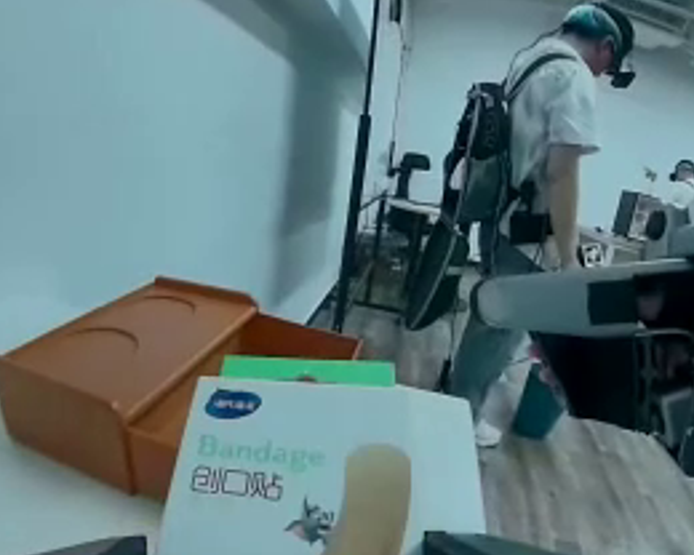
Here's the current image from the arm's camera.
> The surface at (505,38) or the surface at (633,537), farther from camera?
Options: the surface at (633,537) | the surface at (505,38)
the surface at (505,38)
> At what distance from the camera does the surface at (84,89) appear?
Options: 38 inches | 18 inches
18 inches
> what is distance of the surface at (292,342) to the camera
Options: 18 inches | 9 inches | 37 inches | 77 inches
18 inches
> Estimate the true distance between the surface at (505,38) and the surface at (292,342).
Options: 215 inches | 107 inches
215 inches
